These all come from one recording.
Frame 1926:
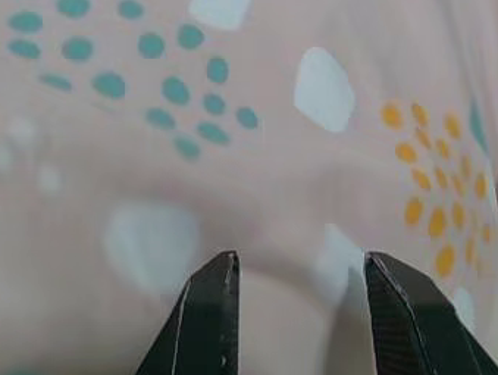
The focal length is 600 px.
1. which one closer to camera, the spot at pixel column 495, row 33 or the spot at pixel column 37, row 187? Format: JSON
{"estimate": "spot at pixel column 37, row 187"}
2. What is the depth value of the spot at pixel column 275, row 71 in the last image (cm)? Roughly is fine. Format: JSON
{"estimate_cm": 13}
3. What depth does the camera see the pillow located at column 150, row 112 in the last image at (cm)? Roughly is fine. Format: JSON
{"estimate_cm": 11}
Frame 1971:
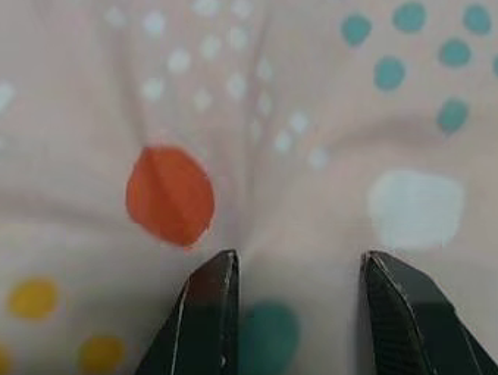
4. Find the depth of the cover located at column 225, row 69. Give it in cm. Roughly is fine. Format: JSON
{"estimate_cm": 11}
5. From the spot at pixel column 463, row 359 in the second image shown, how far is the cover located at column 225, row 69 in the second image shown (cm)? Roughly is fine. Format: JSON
{"estimate_cm": 7}
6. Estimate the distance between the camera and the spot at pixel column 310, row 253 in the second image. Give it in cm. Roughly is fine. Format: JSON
{"estimate_cm": 11}
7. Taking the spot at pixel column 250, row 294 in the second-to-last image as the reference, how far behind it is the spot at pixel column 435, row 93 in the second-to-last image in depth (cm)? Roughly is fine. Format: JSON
{"estimate_cm": 5}
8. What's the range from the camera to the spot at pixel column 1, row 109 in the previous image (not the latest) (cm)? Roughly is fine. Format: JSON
{"estimate_cm": 10}
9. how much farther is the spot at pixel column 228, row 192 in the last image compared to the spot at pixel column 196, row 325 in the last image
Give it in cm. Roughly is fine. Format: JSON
{"estimate_cm": 3}
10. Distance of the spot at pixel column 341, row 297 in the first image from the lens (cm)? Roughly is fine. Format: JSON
{"estimate_cm": 11}
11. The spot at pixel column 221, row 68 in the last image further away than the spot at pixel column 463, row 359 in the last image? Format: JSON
{"estimate": true}
